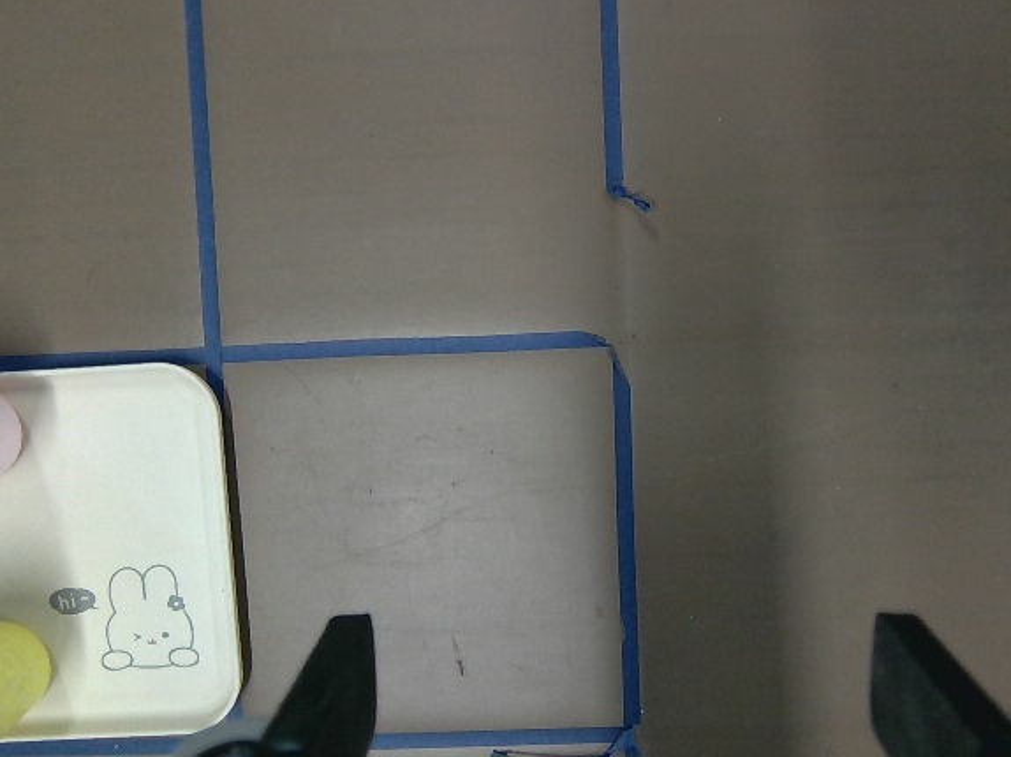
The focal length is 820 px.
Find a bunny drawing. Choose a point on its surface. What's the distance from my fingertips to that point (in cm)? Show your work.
Where the fingertips would meet: at (631, 630), depth ~ 16.0 cm
Bunny drawing: at (150, 634), depth ~ 49.0 cm
Forward = object depth - fingertip depth = 49.0 - 16.0 = 33.0 cm
Right of the fingertips ~ -26.3 cm
Down from the fingertips ~ 12.1 cm
Straight-line distance = sqrt(forward**2 + right**2 + down**2) = sqrt(33.0**2 + (-26.3)**2 + 12.1**2) = 43.9 cm
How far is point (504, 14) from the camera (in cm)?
46.9
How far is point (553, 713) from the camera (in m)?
0.49
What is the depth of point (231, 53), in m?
0.47
